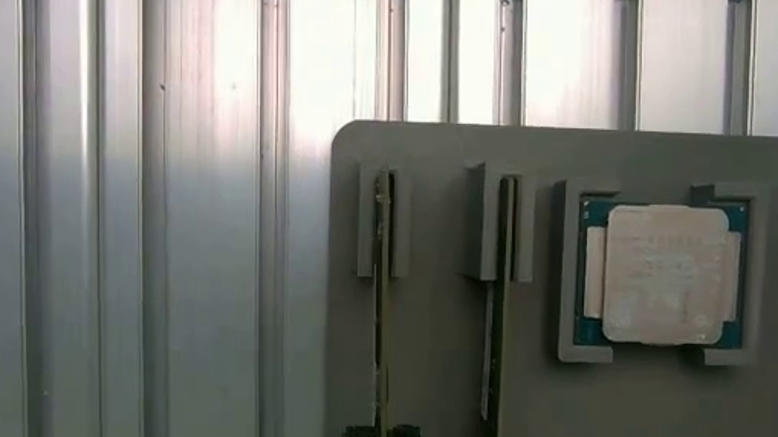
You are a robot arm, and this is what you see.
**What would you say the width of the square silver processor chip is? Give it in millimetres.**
approx. 39 mm

